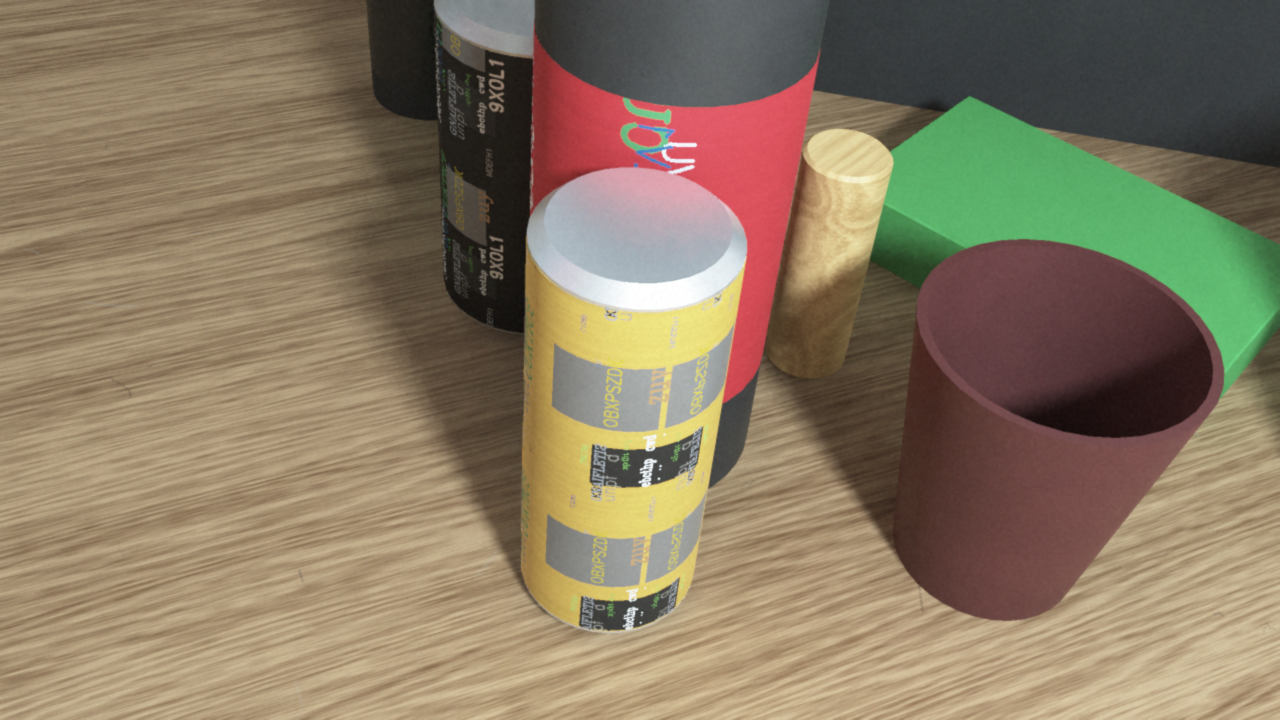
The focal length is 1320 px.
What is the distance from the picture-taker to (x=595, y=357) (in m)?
0.31

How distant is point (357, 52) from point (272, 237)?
5.47 inches

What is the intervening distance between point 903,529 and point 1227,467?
0.438ft

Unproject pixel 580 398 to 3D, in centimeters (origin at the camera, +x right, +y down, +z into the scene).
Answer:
(-1.4, 0.9, 32.2)

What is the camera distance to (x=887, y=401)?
0.47m

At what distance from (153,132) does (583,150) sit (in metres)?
0.29

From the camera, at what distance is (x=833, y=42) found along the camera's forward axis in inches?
23.54

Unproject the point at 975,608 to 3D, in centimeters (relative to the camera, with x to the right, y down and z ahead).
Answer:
(10.2, 7.5, 40.0)

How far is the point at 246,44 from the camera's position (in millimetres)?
609

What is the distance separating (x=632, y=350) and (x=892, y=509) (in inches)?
6.30

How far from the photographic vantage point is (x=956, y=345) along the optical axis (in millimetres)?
403

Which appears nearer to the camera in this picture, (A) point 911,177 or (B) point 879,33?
(A) point 911,177

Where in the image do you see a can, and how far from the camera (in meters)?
(623,390), 0.316 meters

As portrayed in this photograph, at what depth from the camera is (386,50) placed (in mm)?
557

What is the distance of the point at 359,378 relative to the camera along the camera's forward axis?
1.503ft

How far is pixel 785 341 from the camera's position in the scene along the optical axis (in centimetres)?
46.6

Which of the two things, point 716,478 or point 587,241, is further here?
point 716,478

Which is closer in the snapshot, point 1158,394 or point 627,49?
point 627,49
